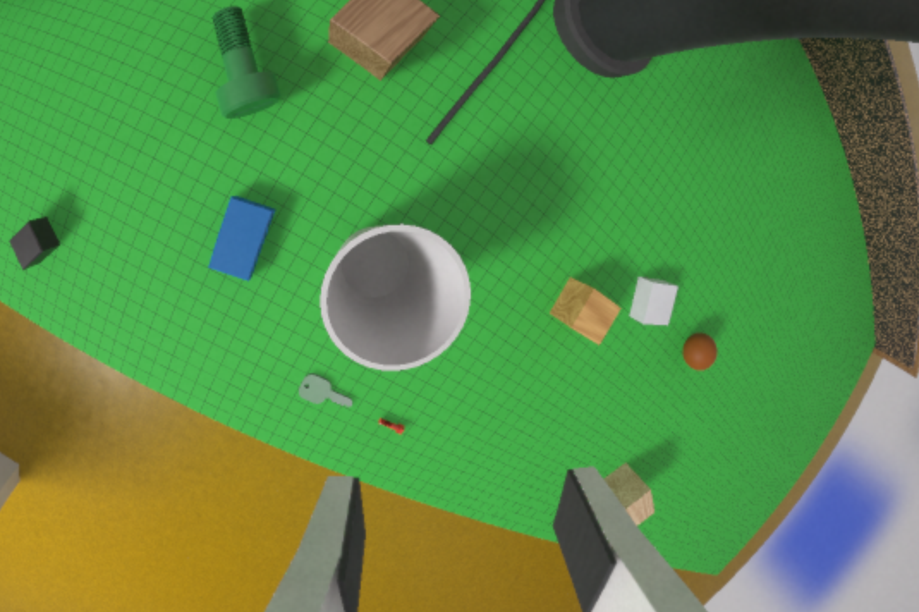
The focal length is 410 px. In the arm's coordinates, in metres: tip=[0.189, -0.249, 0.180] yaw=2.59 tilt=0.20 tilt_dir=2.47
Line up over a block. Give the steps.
Block: at (241, 238)
Where the gripper would land: (359, 264)
Error right in the image ~ -0.076 m
Error up in the image ~ 0.027 m
Image right, in the arm's axes = (cos(yaw), sin(yaw)) = (cos(2.59), sin(2.59)) = (-0.852, 0.524)
Image up, in the arm's axes = (-sin(yaw), cos(yaw)) = (-0.524, -0.852)
Move = error right * image right + error up * image up = -0.076 * (-0.852, 0.524) + 0.027 * (-0.524, -0.852) = (0.051, -0.063) m
Goal = tip + move = (0.189, -0.249) + (0.051, -0.063) = (0.240, -0.312) m
Distance to move = sqrt(0.051**2 + (-0.063)**2) = 0.081 m
Lined up before the move (within 0.02 m)? 0.081 >= 0.02, so no
